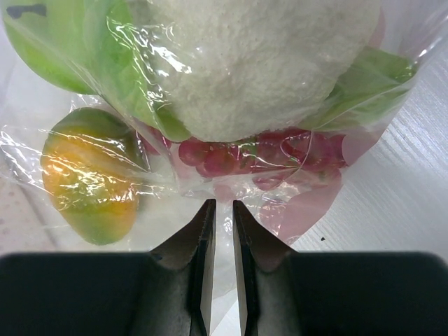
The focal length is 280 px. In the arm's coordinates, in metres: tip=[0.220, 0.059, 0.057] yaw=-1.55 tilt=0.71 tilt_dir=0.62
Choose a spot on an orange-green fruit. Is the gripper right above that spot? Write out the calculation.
Orange-green fruit: at (91, 182)
Going straight down, the gripper lands at: (246, 187)
Offset right in the picture ≈ -0.089 m
Offset up in the picture ≈ 0.005 m
Picture right, in the arm's axes = (cos(yaw), sin(yaw)) = (cos(-1.55), sin(-1.55)) = (0.021, -1.000)
Picture up, in the arm's axes = (-sin(yaw), cos(yaw)) = (1.000, 0.021)
Move = offset right × picture right + offset up × picture up = -0.089 × (0.021, -1.000) + 0.005 × (1.000, 0.021) = (0.003, 0.089) m
New position = tip + move = (0.220, 0.059) + (0.003, 0.089) = (0.223, 0.148) m
Distance to move = √(0.003² + 0.089²) = 0.089 m
Lined up (within 0.02 m)? 0.089 ≥ 0.02, so no
